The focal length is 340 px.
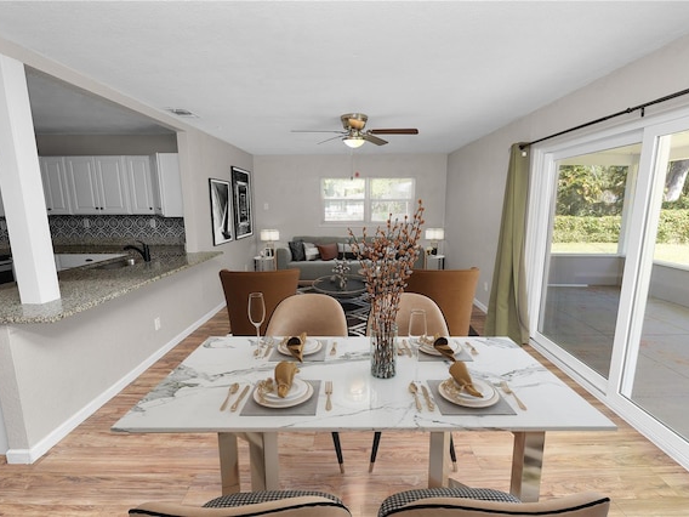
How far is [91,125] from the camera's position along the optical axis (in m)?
3.92

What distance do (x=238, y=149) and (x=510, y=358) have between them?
17.0 feet

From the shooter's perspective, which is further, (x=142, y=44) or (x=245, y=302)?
(x=245, y=302)

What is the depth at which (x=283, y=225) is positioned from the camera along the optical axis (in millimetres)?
6647

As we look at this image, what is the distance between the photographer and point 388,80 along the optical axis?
7.90 feet

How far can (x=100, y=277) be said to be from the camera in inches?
109

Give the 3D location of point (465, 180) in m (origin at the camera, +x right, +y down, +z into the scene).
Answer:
(1.92, -1.24, 5.31)

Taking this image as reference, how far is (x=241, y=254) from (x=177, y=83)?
3445 mm

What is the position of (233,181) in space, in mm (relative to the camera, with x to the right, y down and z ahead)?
(-1685, -1176, 5202)

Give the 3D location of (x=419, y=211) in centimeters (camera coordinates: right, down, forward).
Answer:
(25, -15, 111)

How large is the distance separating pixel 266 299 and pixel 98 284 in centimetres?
121

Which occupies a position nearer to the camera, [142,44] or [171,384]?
[171,384]

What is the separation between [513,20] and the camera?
5.27 ft

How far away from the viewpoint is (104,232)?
4.74m

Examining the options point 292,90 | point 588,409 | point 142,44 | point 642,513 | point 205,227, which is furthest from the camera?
point 205,227

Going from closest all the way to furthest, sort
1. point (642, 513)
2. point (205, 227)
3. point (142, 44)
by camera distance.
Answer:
1. point (642, 513)
2. point (142, 44)
3. point (205, 227)

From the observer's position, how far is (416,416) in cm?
109

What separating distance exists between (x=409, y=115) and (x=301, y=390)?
3.03 metres

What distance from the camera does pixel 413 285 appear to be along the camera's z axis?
279cm

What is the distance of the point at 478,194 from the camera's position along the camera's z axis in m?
4.74

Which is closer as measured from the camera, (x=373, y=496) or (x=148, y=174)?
(x=373, y=496)

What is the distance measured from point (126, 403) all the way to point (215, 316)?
1935 millimetres

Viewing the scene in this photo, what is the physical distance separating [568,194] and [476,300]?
2004mm
